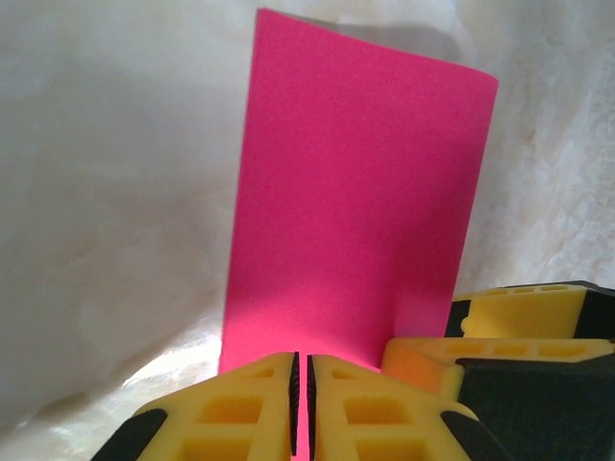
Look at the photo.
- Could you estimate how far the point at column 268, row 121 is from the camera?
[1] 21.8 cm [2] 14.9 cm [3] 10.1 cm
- 3
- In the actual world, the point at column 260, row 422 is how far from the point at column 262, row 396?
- 0.9 cm
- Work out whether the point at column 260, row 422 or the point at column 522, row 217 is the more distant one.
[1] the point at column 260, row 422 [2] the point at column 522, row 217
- 2
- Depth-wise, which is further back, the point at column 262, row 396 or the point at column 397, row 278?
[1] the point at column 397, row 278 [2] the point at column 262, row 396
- 1
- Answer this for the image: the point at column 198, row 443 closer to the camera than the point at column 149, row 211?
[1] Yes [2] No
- 1
